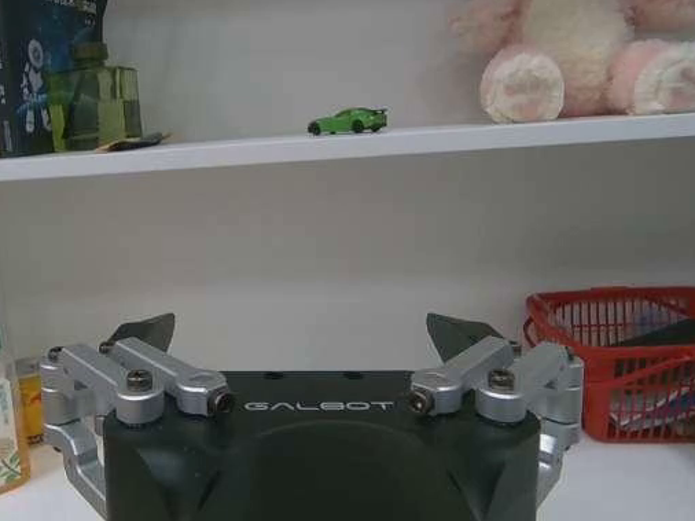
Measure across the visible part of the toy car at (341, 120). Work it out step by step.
Real size ≈ 7.8 cm
Endpoints: (309, 122), (386, 119)
Size in the image = sqrt((386 - 309)^2 + (122 - 119)^2) = 77 px
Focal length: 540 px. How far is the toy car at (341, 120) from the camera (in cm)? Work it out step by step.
Depth = focal length * real size / size in the image = 540 * 7.8 / 77 = 54.7 cm
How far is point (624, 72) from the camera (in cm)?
49.8
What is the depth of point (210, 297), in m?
0.75
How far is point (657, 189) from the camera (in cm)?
68.3
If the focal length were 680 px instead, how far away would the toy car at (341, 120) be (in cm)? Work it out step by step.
Depth = focal length * real size / size in the image = 680 * 7.8 / 77 = 68.9 cm
